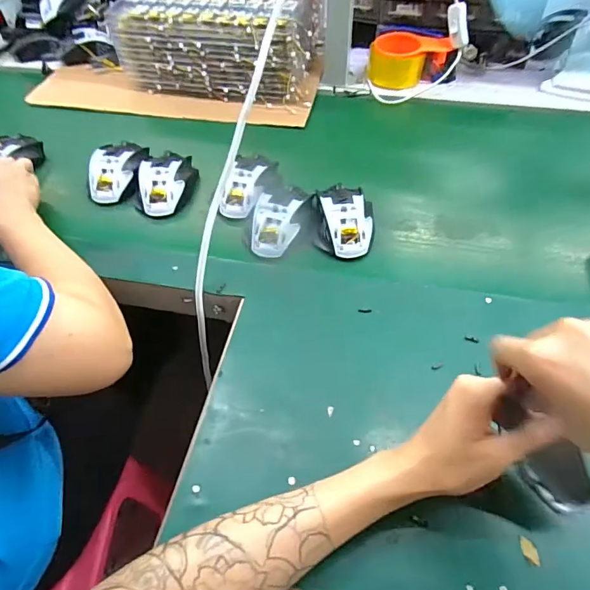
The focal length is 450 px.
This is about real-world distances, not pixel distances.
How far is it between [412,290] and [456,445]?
0.671ft

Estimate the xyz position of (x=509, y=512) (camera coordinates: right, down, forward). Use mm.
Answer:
(164, 167, 347)

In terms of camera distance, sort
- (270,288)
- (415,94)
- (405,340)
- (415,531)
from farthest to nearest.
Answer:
(415,94)
(270,288)
(405,340)
(415,531)

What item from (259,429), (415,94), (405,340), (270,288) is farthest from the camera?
(415,94)

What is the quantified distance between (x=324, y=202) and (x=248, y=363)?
0.218m

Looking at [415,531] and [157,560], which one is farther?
[415,531]

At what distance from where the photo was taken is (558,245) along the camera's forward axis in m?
0.817

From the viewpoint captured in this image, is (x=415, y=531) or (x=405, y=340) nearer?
(x=415, y=531)

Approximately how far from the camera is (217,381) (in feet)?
1.407

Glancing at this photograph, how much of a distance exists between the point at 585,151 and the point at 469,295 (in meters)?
0.504

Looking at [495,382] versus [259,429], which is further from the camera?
[259,429]

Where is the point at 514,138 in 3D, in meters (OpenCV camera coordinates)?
(0.382, -0.272, 0.788)

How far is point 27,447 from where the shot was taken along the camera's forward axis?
1.658 ft

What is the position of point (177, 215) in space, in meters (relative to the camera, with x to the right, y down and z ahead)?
(-0.153, -0.104, 0.592)

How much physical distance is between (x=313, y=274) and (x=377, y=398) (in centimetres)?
16.1

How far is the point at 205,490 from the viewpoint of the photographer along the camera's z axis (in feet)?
1.214

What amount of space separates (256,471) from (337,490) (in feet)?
0.272

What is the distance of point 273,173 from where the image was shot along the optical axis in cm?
61.9

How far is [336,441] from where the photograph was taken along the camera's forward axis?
0.389 metres

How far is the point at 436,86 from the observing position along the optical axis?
754 millimetres

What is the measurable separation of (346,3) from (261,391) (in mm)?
599

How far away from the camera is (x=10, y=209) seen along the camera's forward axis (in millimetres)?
508

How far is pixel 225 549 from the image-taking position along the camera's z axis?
11.71 inches
